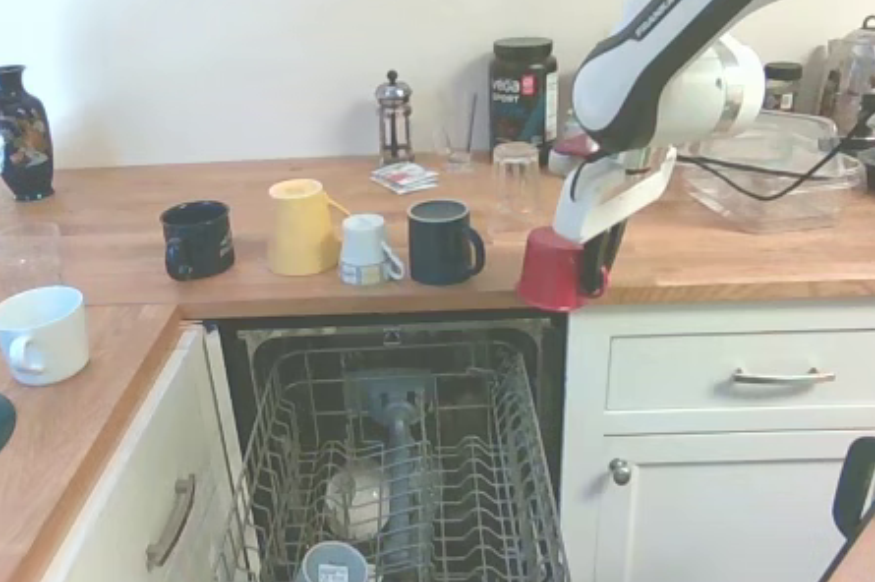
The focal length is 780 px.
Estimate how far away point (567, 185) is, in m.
0.82
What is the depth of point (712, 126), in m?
0.71
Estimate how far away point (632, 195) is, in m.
0.88
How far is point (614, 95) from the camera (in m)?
0.68
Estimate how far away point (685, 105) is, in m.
0.68
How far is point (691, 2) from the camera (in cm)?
60.7
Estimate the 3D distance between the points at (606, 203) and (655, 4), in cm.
25.2
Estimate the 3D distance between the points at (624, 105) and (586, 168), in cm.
14.1
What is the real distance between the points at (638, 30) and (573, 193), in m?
0.20
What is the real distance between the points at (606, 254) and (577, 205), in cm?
12.6
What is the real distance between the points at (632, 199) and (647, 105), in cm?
23.7
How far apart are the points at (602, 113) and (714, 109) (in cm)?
10.3
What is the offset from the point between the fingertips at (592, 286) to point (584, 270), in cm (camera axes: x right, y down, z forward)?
-1.4, -2.0, -1.7
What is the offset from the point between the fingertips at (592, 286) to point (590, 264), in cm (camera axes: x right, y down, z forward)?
-1.0, -2.7, -2.8
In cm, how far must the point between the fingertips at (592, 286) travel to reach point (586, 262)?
4.1
